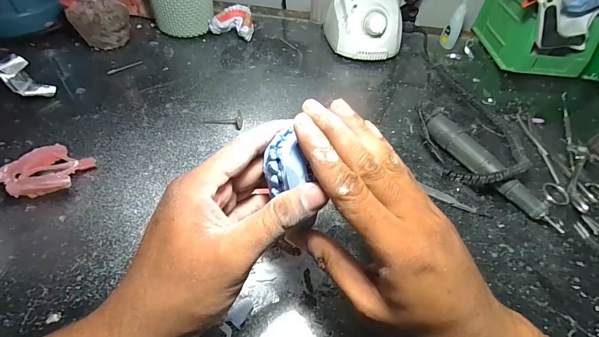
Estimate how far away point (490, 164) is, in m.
0.33
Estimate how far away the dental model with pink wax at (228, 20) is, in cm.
49.2
